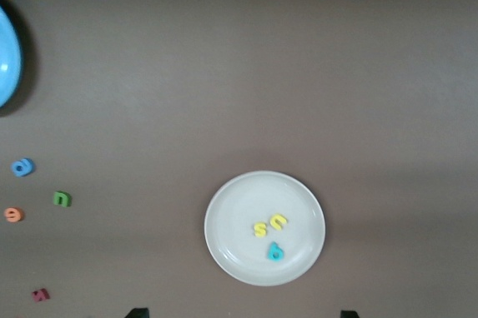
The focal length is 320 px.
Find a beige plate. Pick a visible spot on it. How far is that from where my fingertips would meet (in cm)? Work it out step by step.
Where the fingertips would meet: at (247, 317), depth: about 16.4 cm
Beige plate: at (229, 249), depth: about 56.0 cm
Ahead = object depth - fingertip depth = 56.0 - 16.4 = 39.6 cm
Right of the fingertips: about -5.7 cm
Down from the fingertips: about 2.5 cm
Straight-line distance = sqrt(ahead^2 + right^2 + down^2) = sqrt(39.6^2 + (-5.7)^2 + 2.5^2) = 40.1 cm
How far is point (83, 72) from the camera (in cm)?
50.8
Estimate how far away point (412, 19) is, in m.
0.472
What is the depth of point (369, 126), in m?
0.510
